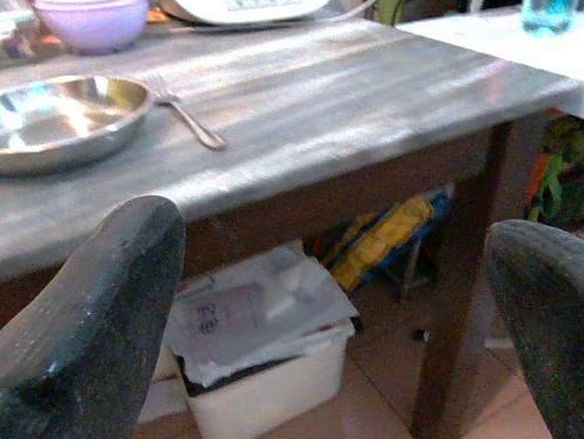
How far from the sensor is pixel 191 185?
1.039ft

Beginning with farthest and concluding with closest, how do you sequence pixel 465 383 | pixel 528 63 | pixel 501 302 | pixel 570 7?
pixel 465 383, pixel 570 7, pixel 528 63, pixel 501 302

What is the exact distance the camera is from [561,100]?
1.575ft

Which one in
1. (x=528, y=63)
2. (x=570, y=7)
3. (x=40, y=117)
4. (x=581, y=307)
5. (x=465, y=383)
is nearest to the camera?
(x=581, y=307)

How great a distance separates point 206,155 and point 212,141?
0.88 inches

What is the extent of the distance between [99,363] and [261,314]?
0.776 meters

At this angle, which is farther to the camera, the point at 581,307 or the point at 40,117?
the point at 40,117

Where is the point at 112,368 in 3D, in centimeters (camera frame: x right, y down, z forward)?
(-2.5, 2.1, 6.8)

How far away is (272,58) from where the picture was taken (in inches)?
22.24

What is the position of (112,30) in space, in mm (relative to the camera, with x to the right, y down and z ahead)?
(-230, -242, 596)

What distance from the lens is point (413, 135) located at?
39.0cm

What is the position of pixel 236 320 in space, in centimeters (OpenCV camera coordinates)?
(-9.4, 17.1, 81.4)

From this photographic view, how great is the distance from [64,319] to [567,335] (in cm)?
7.4

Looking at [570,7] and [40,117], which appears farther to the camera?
[570,7]

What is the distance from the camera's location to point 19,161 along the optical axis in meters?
0.320

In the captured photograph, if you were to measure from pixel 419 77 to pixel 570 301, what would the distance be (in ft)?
1.526

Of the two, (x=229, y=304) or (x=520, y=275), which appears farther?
(x=229, y=304)

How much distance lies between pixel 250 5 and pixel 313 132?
39.0cm

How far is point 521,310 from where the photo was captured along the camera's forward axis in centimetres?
8.8

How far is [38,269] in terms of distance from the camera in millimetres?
281

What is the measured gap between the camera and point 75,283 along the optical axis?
2.66 inches

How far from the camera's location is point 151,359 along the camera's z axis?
0.280ft

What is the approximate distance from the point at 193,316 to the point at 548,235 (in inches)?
31.03
